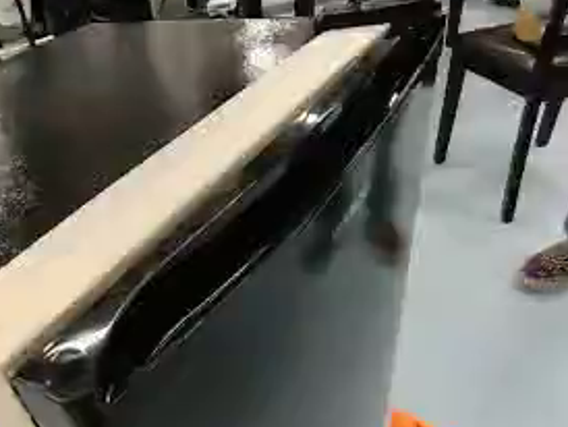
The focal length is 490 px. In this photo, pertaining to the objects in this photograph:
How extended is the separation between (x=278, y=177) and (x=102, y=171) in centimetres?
10.2

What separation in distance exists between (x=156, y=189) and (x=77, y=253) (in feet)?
0.195

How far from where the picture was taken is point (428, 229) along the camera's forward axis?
168.6cm

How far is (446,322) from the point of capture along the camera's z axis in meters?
1.318

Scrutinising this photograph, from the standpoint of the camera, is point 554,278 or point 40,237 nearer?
point 40,237

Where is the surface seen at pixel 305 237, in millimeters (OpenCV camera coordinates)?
(12, 15, 288)

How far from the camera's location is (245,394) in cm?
26.1

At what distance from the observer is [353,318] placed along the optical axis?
0.429 meters

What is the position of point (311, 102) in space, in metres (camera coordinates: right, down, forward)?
(0.016, -0.068, 0.344)

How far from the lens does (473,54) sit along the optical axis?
180.5cm

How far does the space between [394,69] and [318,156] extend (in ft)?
0.471

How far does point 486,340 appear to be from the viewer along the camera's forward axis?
125.8 centimetres

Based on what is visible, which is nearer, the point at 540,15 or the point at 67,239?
the point at 67,239

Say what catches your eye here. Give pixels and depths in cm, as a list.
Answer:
- dark chair (550, 59): 150.8 cm
- black door (270, 413): 30.2 cm
- pale strip (156, 193): 25.2 cm

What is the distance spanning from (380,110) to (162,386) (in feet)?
0.855

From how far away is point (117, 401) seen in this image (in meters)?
0.163

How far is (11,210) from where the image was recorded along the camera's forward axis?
252 millimetres

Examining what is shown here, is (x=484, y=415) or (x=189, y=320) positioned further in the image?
(x=484, y=415)
